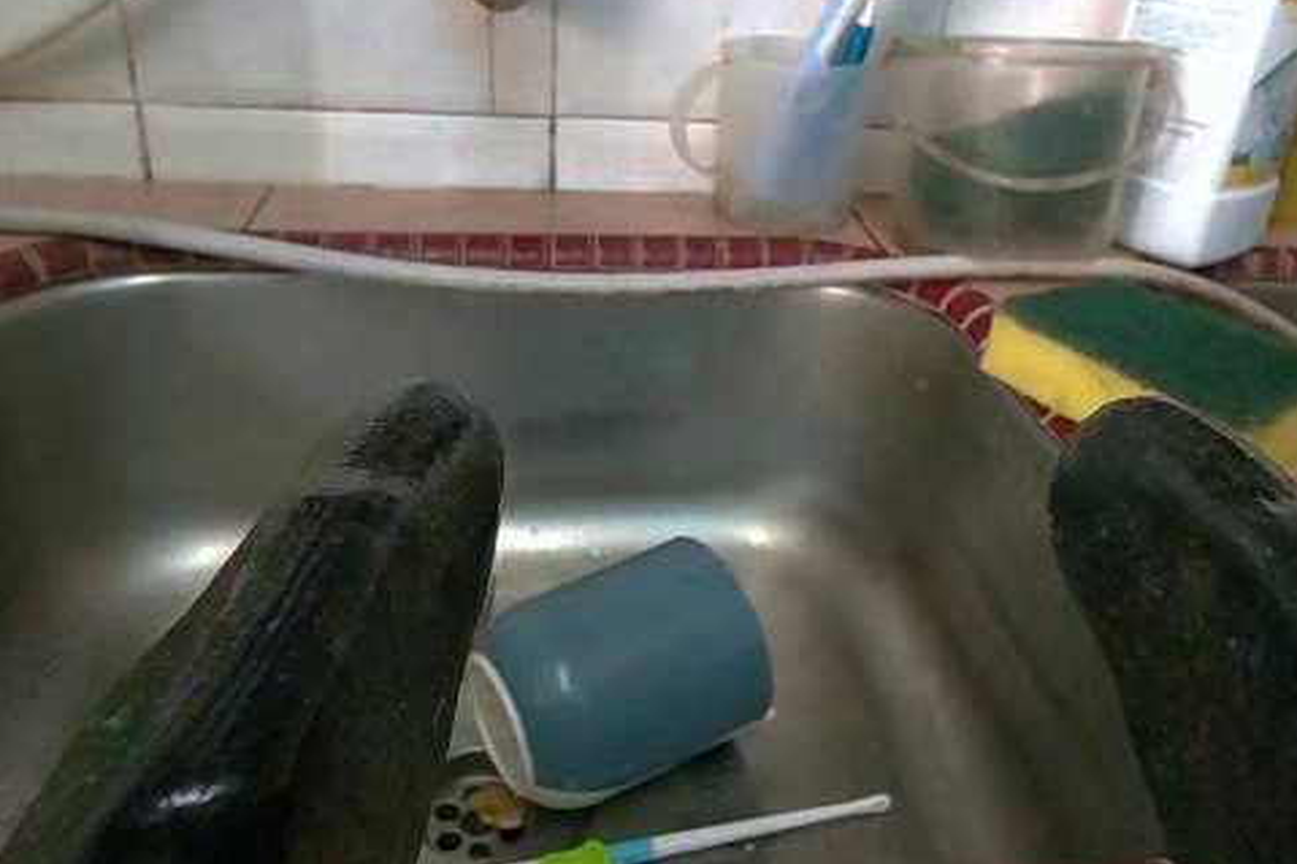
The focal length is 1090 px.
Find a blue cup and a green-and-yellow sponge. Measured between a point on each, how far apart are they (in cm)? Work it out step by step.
Blue cup: pixel (626, 670), depth: about 38.0 cm
Green-and-yellow sponge: pixel (1084, 348), depth: about 35.9 cm
Offset across the image: about 18.9 cm
Depth offset = 38.0 - 35.9 = 2.1 cm
Distance = sqrt(offset across the image^2 + depth offset^2) = sqrt(18.9^2 + 2.1^2) = 19.0 cm
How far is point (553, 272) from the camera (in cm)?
45.0
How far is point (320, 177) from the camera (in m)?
0.51
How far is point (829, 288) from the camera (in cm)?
47.1
